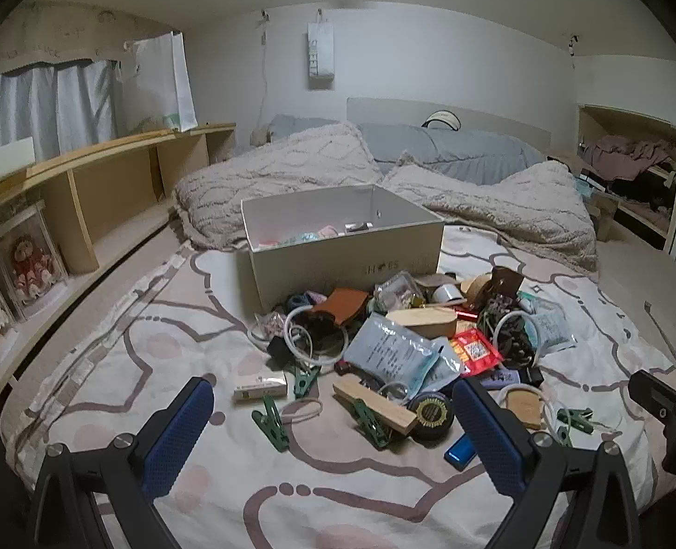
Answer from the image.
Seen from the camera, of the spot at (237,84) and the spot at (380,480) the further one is the spot at (237,84).
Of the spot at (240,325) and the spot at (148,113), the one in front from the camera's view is the spot at (240,325).
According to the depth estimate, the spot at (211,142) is one thousand two hundred sixty millimetres from the camera.
